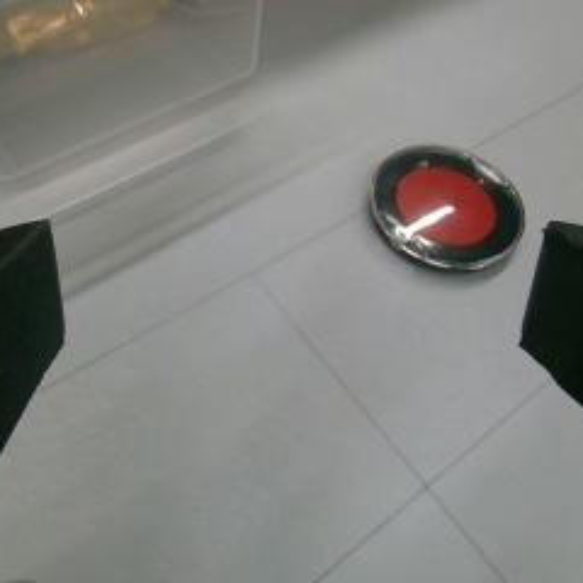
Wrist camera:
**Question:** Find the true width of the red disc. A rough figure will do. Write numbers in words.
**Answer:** four centimetres

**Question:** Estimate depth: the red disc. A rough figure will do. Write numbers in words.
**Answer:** twenty-one centimetres

